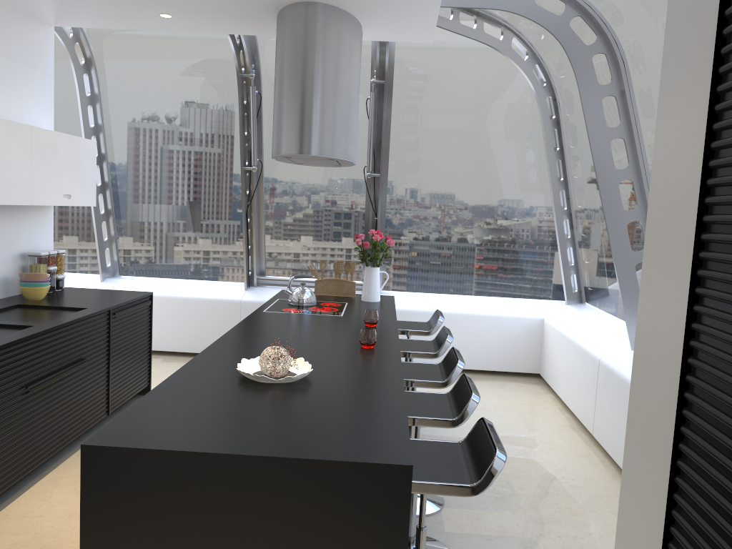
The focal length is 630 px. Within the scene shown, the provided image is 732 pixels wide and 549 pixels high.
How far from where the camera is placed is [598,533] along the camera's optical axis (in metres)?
3.29

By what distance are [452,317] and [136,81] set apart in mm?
3880

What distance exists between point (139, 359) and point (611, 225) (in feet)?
12.0

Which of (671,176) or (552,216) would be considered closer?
(671,176)

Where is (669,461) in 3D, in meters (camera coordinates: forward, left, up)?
(1.18, -0.56, -0.35)

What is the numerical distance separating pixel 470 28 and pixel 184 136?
301 cm

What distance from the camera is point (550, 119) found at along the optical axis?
20.1ft

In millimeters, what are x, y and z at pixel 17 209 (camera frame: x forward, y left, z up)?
(4582, 2519, 468)

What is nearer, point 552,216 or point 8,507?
point 8,507

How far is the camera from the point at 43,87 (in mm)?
4831

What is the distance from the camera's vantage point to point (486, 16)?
5.17 meters

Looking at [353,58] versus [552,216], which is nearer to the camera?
[353,58]

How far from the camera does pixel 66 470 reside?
146 inches

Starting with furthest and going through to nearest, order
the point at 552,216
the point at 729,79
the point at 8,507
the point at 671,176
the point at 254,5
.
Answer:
the point at 552,216, the point at 254,5, the point at 8,507, the point at 671,176, the point at 729,79

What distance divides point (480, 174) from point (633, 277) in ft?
7.45

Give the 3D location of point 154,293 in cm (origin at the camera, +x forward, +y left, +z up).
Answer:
(649, 217, -19)

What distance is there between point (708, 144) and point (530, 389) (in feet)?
17.0

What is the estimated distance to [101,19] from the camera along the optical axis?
4.69 metres

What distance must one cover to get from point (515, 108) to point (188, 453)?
512 centimetres

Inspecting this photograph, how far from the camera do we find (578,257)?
6.57 meters

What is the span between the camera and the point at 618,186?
4.44 m

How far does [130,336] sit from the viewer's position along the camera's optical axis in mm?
4725

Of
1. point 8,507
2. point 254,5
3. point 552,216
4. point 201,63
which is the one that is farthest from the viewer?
point 552,216
